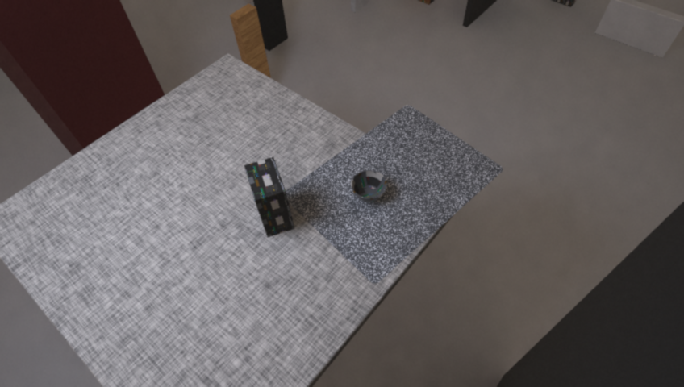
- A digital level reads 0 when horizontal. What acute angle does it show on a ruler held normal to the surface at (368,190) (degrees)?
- 89 degrees
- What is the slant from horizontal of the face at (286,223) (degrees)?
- 90 degrees
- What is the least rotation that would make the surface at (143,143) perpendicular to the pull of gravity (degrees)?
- 0 degrees
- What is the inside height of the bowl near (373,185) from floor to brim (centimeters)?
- 3.8 cm
